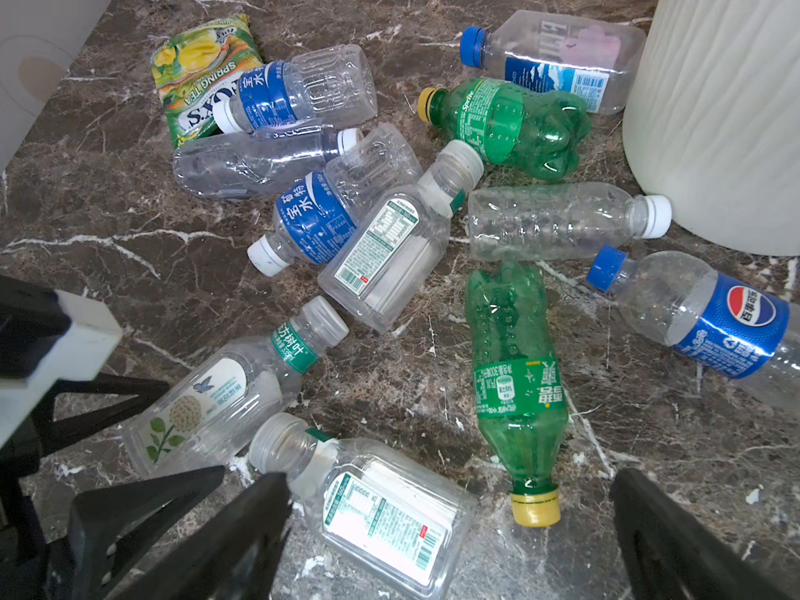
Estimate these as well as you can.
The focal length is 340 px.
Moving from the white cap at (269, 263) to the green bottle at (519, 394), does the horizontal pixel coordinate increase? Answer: yes
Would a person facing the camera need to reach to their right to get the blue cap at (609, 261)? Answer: no
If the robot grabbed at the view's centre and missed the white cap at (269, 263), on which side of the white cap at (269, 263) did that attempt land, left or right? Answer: right
